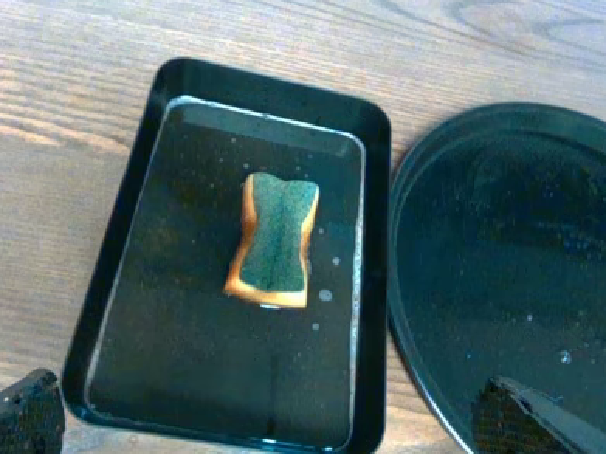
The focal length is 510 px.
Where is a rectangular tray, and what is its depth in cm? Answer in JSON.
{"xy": [199, 366], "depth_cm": 32.4}
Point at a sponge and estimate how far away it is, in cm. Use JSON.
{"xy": [268, 273], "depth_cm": 33.4}
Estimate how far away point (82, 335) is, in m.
0.303
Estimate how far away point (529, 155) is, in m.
0.462
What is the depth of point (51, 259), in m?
0.340
